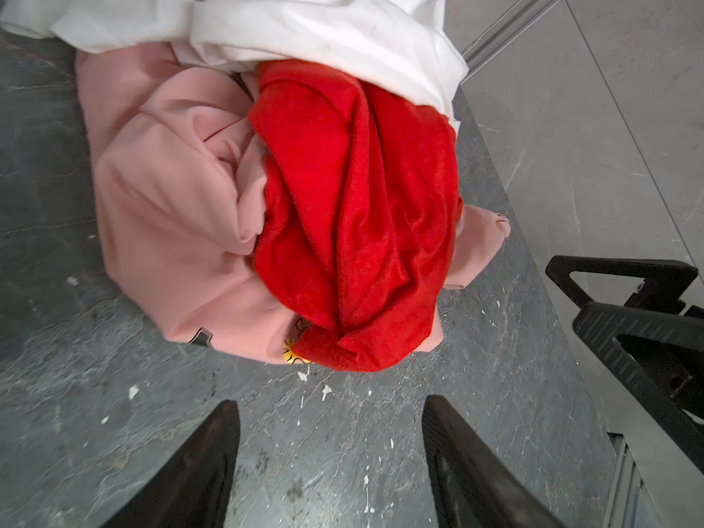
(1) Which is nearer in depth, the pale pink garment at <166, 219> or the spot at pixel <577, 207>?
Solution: The pale pink garment at <166, 219>.
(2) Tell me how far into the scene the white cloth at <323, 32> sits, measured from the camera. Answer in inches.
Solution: 6.2 in.
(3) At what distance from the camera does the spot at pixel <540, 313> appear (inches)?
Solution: 20.7 in.
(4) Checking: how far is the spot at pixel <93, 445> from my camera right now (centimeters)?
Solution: 15.1 cm.
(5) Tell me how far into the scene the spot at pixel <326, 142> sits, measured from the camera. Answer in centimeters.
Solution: 15.9 cm.
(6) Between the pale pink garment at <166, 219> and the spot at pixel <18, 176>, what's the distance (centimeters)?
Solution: 9.2 cm.
